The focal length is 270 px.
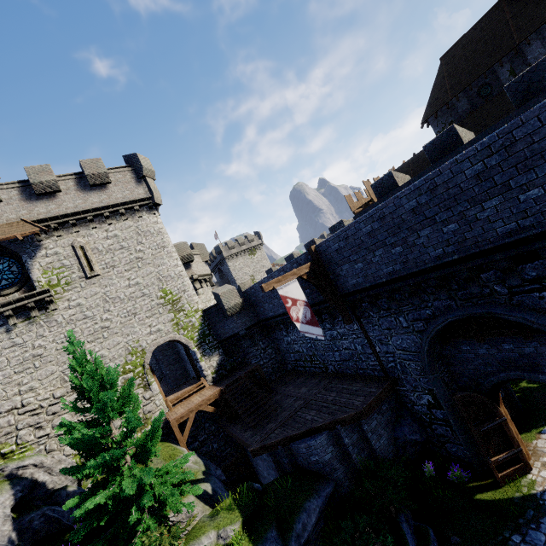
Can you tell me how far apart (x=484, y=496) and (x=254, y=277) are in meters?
51.1

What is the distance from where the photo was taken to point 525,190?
6.41 metres

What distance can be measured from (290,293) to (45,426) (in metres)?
14.9

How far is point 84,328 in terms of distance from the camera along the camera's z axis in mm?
16766

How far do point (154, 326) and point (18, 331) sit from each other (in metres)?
7.09

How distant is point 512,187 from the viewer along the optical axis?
657cm

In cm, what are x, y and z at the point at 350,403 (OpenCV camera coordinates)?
(338, 573, 1195)

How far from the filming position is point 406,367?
11727 mm

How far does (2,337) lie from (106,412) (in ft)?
35.3

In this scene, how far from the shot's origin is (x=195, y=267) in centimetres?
2580

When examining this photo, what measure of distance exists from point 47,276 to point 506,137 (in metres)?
22.1

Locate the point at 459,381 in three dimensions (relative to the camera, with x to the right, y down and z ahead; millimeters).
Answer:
(7564, 4414, 11078)

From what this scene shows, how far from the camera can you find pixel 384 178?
1348cm

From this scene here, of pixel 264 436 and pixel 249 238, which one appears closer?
pixel 264 436

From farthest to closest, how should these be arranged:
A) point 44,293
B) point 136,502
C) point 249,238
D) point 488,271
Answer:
1. point 249,238
2. point 44,293
3. point 136,502
4. point 488,271

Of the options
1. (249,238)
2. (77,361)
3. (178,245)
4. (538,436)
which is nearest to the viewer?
(77,361)

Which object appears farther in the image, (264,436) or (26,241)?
(26,241)

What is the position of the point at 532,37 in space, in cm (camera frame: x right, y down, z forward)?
(2235, -2029, 2348)

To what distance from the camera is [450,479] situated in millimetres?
10703

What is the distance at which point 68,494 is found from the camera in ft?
36.4

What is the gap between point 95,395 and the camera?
973 centimetres

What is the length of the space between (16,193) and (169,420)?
54.6 feet

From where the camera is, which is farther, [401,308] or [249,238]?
[249,238]
